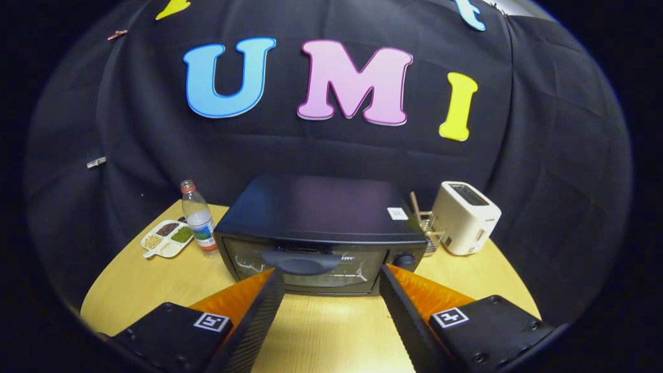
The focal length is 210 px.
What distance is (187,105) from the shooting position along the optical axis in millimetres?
544

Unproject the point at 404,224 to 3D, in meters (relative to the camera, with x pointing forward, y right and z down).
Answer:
(0.323, 0.118, 0.071)

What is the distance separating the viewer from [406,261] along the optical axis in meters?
0.291

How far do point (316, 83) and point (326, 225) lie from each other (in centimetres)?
49.9

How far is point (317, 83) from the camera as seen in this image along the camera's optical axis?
571mm

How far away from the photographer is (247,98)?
56.8 centimetres

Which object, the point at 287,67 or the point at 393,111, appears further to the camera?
the point at 393,111

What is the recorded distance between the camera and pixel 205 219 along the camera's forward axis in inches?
15.25

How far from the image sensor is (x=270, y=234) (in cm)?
28.1

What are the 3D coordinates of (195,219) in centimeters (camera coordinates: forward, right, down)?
(37.2, -28.6, 8.0)

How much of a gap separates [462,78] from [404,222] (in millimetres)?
705

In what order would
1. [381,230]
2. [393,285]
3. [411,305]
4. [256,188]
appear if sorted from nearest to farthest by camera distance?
1. [411,305]
2. [393,285]
3. [381,230]
4. [256,188]

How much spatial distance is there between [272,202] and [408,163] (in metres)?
0.540

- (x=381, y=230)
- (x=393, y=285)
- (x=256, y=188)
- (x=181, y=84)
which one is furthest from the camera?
(x=181, y=84)

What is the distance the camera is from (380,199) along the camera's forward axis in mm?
404

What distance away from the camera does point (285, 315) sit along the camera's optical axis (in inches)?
12.59

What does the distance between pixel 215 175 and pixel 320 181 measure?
1.442ft

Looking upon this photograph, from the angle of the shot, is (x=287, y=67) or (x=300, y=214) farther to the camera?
(x=287, y=67)

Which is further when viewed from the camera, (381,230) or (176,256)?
(176,256)

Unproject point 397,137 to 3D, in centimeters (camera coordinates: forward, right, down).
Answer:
(67.4, 22.5, -19.1)

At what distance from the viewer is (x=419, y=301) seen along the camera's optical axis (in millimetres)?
89

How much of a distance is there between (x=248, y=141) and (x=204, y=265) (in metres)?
0.447

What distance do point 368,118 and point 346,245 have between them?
1.649ft
